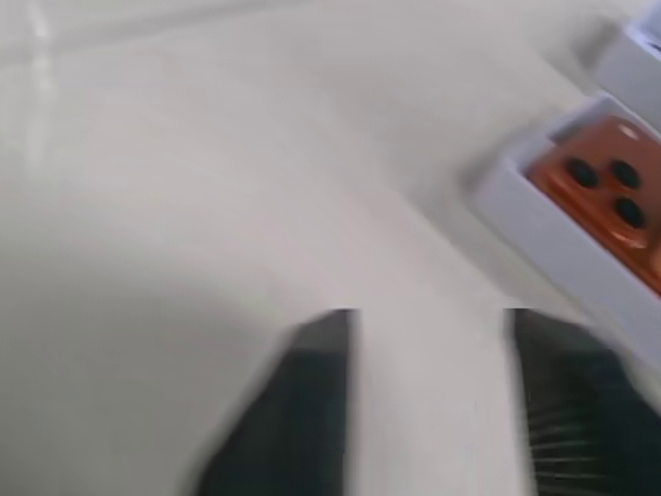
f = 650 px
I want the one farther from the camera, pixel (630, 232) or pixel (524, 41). pixel (524, 41)
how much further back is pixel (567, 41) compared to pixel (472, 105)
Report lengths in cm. ~7.7 centimeters
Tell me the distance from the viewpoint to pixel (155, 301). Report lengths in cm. ~13.9 centimeters
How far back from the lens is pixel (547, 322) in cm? ~8.8 centimeters
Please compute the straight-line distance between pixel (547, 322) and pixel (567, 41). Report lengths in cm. ~27.5 centimeters
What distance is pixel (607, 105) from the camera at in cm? ~24.2 centimeters
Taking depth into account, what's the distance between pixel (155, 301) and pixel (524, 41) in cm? ~23.2 centimeters
